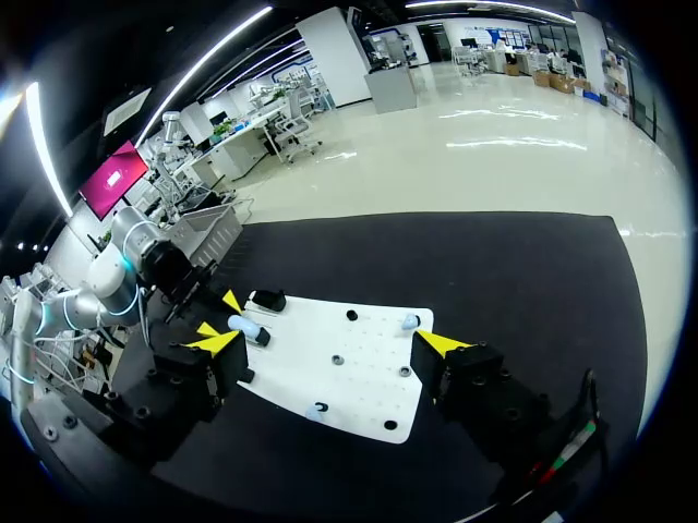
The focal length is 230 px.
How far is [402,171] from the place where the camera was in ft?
6.135

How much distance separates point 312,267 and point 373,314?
0.143 metres

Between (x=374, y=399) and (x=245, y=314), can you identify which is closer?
(x=374, y=399)

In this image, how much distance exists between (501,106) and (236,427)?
13.256ft

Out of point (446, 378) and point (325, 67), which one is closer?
point (446, 378)

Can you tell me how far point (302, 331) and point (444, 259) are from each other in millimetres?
218

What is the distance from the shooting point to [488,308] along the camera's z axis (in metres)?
0.224

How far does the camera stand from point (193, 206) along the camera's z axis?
1948 millimetres

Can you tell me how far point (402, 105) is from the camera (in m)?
3.140

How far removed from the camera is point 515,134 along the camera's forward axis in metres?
1.628

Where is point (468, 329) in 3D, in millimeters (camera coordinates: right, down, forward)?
(150, 85, 220)

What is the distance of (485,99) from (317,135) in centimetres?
295.5

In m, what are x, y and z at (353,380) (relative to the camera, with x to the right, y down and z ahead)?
(0.020, 0.142, 0.231)

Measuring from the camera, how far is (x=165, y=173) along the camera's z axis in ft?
7.223

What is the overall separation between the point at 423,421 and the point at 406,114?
3.682 metres

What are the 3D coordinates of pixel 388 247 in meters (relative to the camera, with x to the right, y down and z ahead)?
(0.081, -0.010, 0.347)

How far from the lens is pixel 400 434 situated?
6.78 inches

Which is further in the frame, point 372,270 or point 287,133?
point 287,133

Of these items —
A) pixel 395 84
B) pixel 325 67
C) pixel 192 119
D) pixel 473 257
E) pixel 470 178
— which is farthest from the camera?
pixel 192 119

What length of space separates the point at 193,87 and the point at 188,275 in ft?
19.163

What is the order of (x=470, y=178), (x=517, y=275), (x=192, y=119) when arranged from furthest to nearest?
(x=192, y=119) → (x=470, y=178) → (x=517, y=275)

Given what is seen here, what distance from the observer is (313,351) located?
10.81 inches

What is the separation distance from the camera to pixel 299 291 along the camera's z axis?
0.356 m
